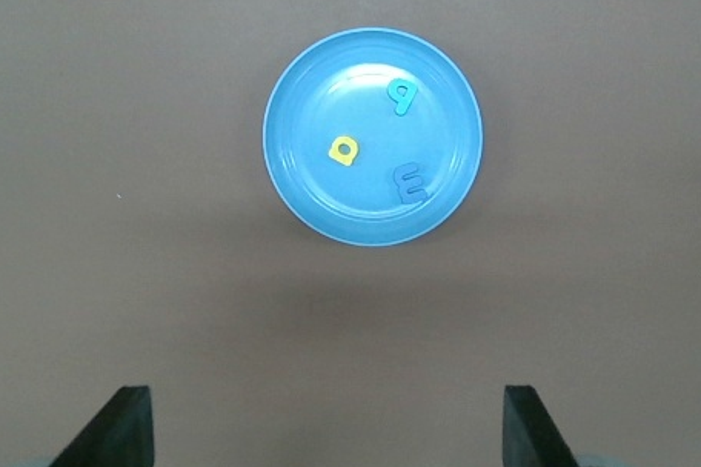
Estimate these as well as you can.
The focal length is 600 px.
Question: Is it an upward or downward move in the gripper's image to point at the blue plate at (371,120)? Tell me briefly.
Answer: Up, as the camera sees it.

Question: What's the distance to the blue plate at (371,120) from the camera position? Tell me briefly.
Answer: About 55.7 cm from the camera.

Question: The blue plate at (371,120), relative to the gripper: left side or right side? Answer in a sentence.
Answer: That's right.

